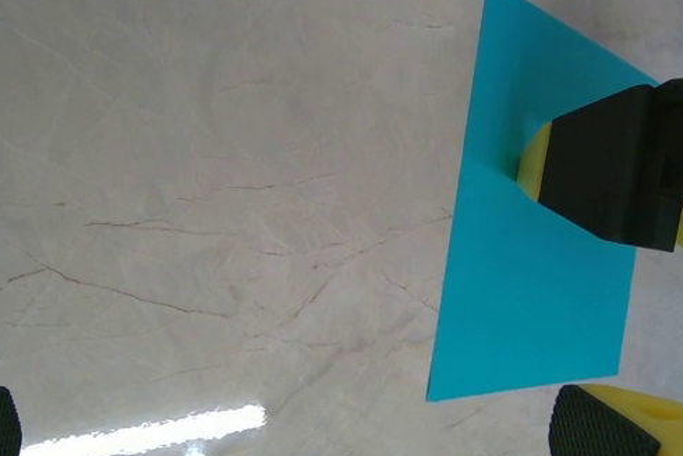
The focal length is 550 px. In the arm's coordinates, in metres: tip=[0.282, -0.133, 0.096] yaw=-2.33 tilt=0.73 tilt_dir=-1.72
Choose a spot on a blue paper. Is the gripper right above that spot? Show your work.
Blue paper: at (534, 299)
Going straight down, the gripper lands at: (115, 316)
Offset right in the picture: about 0.221 m
Offset up in the picture: about -0.025 m, after correcting for the viewing angle (in raw pixels, the point is above the landing spot)
Picture right, in the arm's axes = (cos(yaw), sin(yaw)) = (cos(-2.33), sin(-2.33)) = (-0.688, -0.725)
Picture up, in the arm's axes = (-sin(yaw), cos(yaw)) = (0.725, -0.688)
Move = offset right * picture right + offset up * picture up = 0.221 * (-0.688, -0.725) + (-0.025) * (0.725, -0.688) = (-0.170, -0.143) m
New position = tip + move = (0.282, -0.133) + (-0.170, -0.143) = (0.112, -0.276) m
Distance to move = sqrt((-0.170)^2 + (-0.143)^2) = 0.222 m
Lined up (within 0.02 m)? 0.222 >= 0.02, so no
